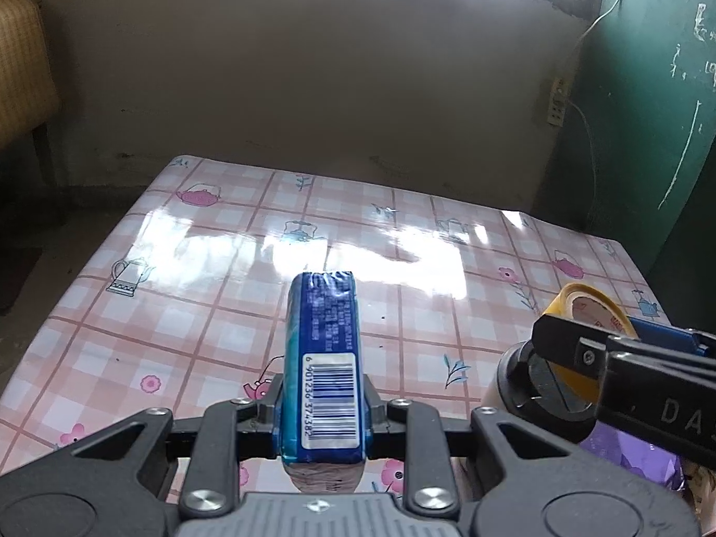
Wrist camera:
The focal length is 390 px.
<question>Tell me the width of the blue pack seen at column 321, row 425 in the real world. Answer in a sentence.</question>
<answer>To grasp the blue pack seen at column 321, row 425, the gripper must open about 2.4cm.</answer>
<question>what is distance of the black lid seen at column 532, row 392 to the camera
Answer in a sentence.</question>
<answer>The distance from the camera to the black lid seen at column 532, row 392 is 22.2cm.</answer>
<question>Can you tell how far the blue pack seen at column 321, row 425 is from the camera? Answer in a sentence.</question>
<answer>The estimated depth of the blue pack seen at column 321, row 425 from the camera is 10.4cm.</answer>
<question>How much is the distance from the blue pack seen at column 321, row 425 to the black lid seen at column 532, row 392? Answer in a sentence.</question>
<answer>The straight-line distance between the blue pack seen at column 321, row 425 and the black lid seen at column 532, row 392 is 18.4cm.</answer>
